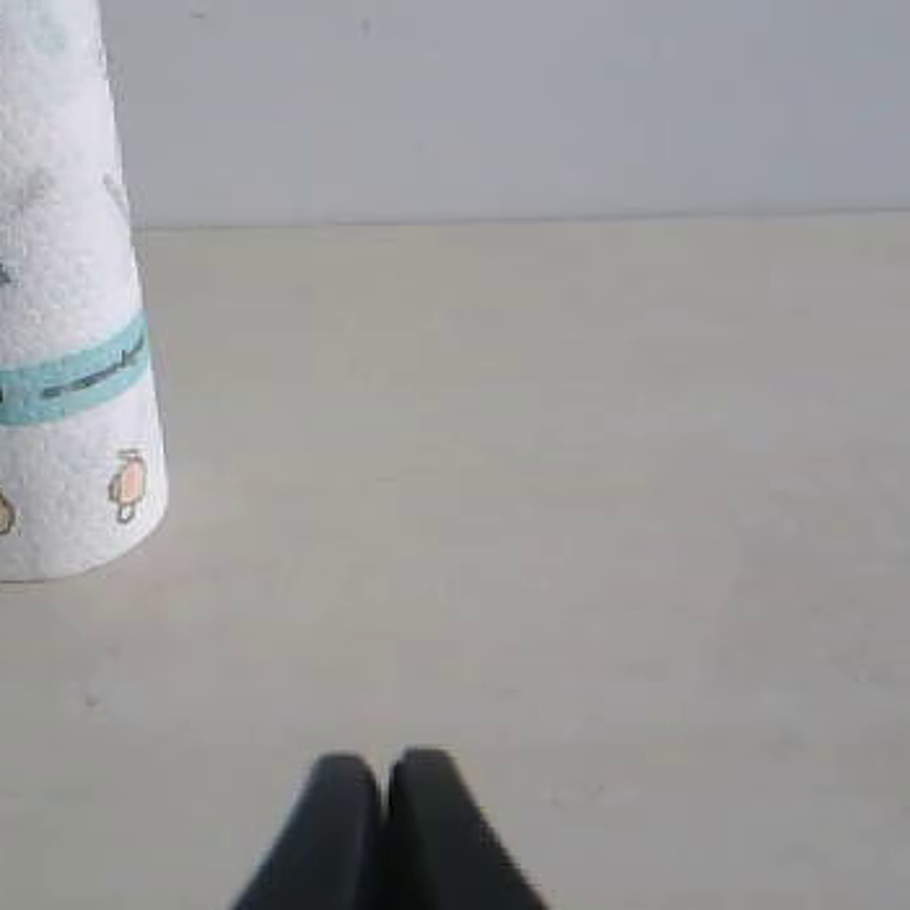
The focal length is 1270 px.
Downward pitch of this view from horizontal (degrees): 34
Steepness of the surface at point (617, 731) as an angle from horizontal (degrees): 0
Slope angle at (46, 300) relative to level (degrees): 87
